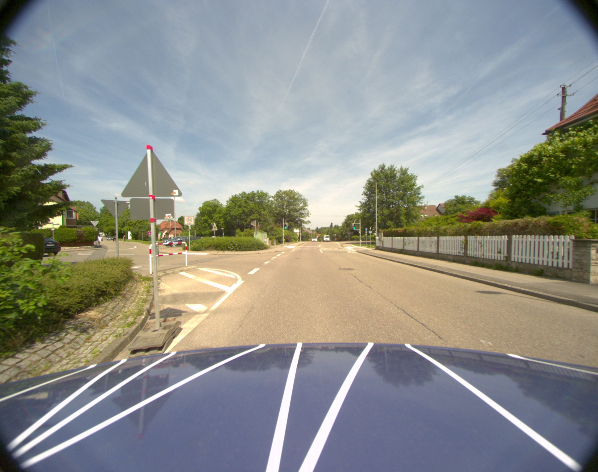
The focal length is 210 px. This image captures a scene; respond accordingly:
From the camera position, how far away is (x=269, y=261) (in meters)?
14.5

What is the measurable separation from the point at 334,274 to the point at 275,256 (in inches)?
373

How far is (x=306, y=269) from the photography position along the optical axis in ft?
34.6

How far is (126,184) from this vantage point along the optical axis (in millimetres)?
3108

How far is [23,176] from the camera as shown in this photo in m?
6.81

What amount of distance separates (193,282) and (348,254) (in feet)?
51.7

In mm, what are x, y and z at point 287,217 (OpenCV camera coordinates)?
(-3800, -6386, 63149)

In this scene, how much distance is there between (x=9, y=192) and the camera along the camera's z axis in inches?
261

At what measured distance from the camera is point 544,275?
23.0 feet

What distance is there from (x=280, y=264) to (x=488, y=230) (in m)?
10.4

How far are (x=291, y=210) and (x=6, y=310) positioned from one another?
61.2 metres

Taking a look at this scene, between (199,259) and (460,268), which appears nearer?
(460,268)

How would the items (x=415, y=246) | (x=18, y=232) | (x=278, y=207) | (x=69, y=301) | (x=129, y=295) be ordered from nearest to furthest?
(x=69, y=301) < (x=129, y=295) < (x=18, y=232) < (x=415, y=246) < (x=278, y=207)

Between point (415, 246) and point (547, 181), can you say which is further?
point (415, 246)

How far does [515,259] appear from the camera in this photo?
8.08 meters

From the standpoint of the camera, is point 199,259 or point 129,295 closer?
point 129,295

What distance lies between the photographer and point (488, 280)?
7.54 metres

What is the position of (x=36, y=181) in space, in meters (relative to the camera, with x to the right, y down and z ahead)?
(-10.18, -2.19, 8.12)

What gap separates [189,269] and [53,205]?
17.5ft

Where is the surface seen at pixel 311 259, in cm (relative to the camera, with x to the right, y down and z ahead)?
(84, 160, 1577)

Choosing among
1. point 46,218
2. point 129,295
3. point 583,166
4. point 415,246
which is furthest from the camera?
point 415,246

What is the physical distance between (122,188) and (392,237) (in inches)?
795

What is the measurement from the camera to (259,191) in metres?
59.7
